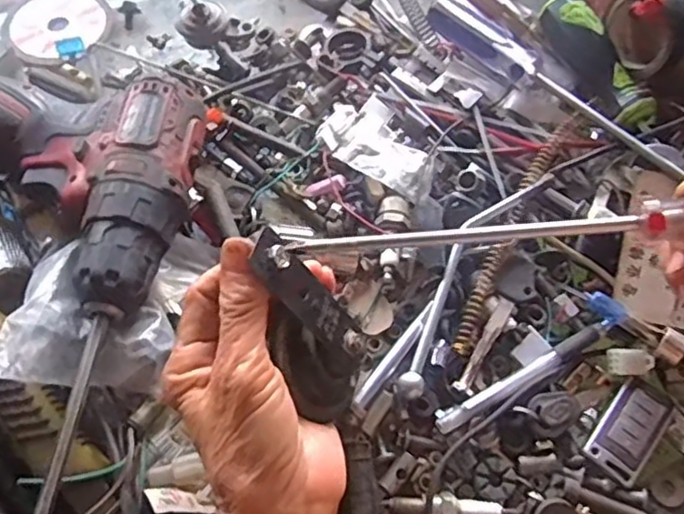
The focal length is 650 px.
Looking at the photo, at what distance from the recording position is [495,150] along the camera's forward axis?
0.425 metres

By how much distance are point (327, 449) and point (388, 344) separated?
0.100m

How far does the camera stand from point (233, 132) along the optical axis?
433 millimetres

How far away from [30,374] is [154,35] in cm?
27.6

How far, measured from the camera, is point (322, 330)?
0.973ft

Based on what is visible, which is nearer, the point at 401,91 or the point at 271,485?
the point at 271,485

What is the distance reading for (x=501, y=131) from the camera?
1.412ft

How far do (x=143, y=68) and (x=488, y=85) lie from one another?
24.2 cm

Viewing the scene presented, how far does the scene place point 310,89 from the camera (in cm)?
45.7

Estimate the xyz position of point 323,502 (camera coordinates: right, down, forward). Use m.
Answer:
(-0.008, 0.105, 0.278)

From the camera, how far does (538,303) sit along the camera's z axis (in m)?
0.391

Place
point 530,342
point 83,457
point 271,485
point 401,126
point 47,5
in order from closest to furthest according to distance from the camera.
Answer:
point 271,485, point 83,457, point 530,342, point 401,126, point 47,5

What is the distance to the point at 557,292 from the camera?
1.295ft

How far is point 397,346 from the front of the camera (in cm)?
37.3

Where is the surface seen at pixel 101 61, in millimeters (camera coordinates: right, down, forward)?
(-169, -137, 457)

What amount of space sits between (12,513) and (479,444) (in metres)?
0.243

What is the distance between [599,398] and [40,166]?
13.58 inches

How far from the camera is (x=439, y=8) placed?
17.88 inches

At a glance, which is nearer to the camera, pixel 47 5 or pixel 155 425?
pixel 155 425

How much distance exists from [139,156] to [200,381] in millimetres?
136

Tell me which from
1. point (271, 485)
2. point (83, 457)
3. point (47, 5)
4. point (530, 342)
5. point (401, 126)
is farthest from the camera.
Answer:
point (47, 5)

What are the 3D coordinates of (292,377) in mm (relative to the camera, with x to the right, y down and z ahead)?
(-23, 56, 300)

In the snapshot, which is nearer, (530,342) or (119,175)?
(119,175)
